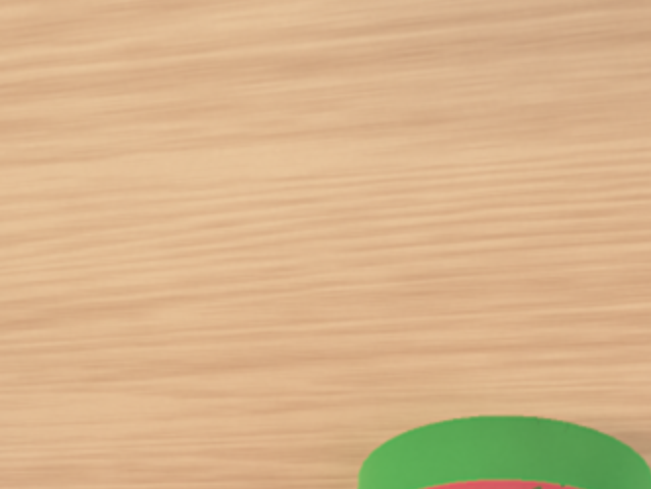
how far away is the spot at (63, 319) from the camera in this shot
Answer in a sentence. The depth of the spot at (63, 319) is 21.1 cm.
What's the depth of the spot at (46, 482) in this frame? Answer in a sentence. The distance from the camera to the spot at (46, 482) is 26.9 cm.
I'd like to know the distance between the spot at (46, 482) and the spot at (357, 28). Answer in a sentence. Between the spot at (46, 482) and the spot at (357, 28), the distance is 16.6 cm.
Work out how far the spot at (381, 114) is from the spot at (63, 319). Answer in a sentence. The Euclidean distance from the spot at (381, 114) to the spot at (63, 319) measures 8.4 cm.
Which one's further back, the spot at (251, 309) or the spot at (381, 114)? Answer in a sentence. Of the spot at (251, 309) and the spot at (381, 114), the more remote from the camera is the spot at (251, 309).
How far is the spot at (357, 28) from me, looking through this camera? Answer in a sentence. In this image, the depth of the spot at (357, 28) is roughly 15.0 cm.
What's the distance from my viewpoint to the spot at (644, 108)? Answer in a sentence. The range from the camera to the spot at (644, 108) is 15.7 cm.
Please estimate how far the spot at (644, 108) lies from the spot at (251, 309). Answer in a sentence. Taking depth into account, the spot at (644, 108) and the spot at (251, 309) are 8.2 cm apart.
